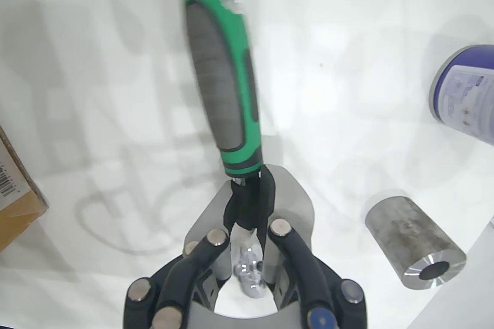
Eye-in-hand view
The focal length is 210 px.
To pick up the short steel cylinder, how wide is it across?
About 0.038 m
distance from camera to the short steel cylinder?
About 0.119 m
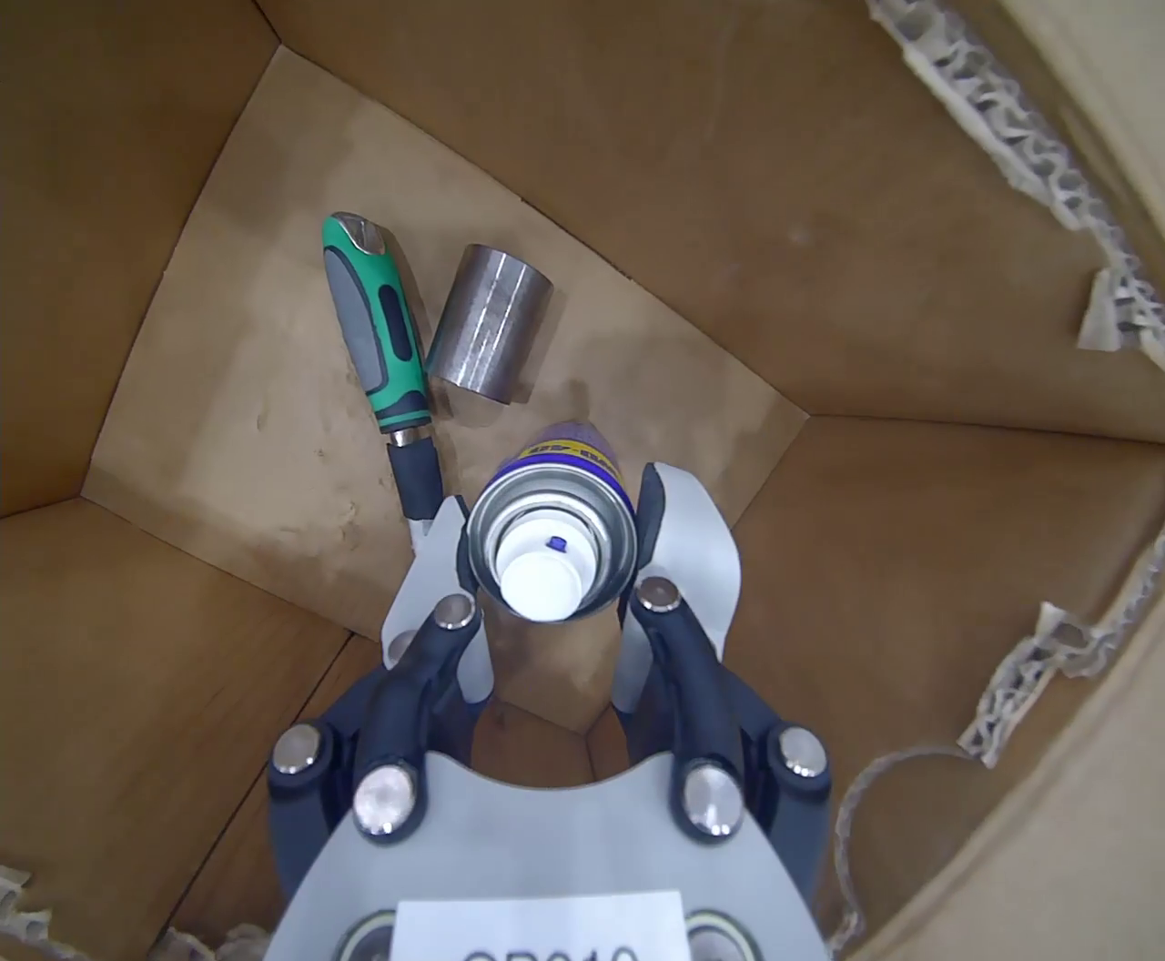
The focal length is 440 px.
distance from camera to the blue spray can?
About 0.097 m
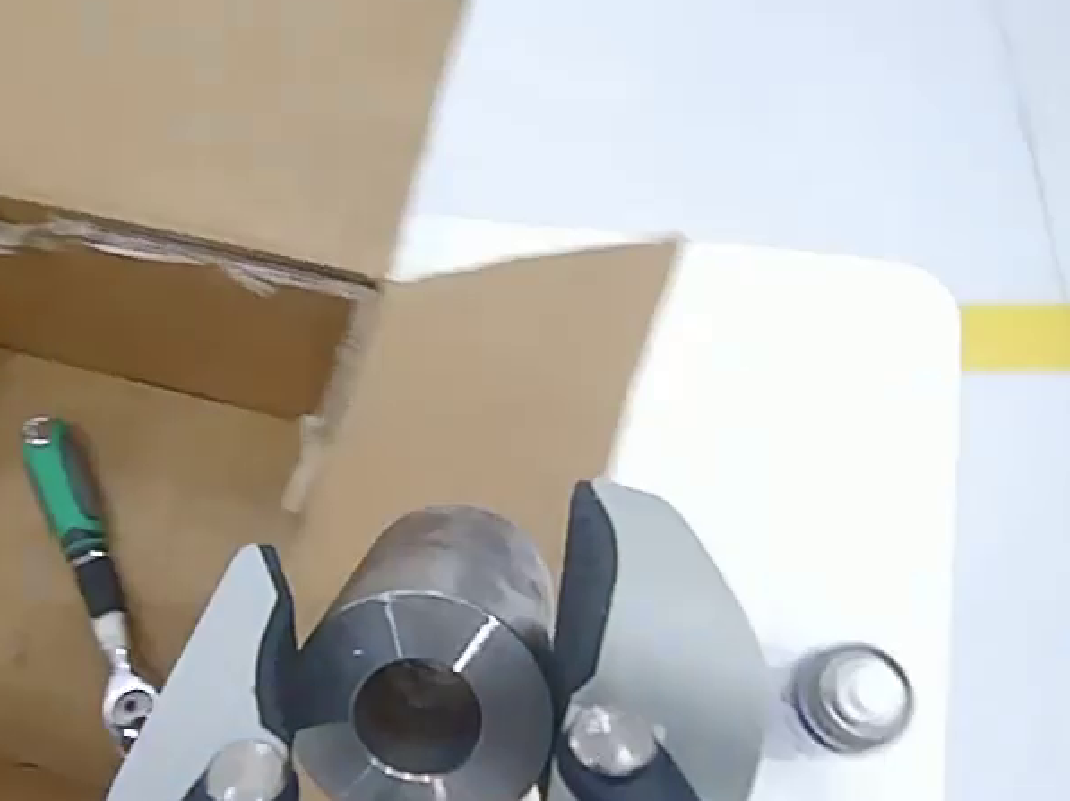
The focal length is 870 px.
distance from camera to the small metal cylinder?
About 0.333 m
